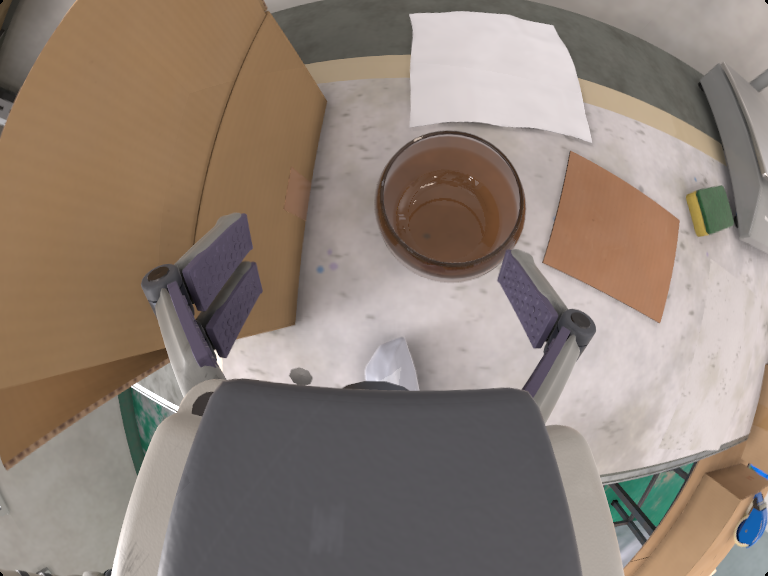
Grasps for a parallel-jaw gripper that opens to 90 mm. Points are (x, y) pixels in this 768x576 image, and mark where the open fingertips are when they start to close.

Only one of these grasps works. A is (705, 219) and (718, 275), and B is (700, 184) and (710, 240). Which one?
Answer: B

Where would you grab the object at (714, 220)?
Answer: [[698, 184], [714, 238]]

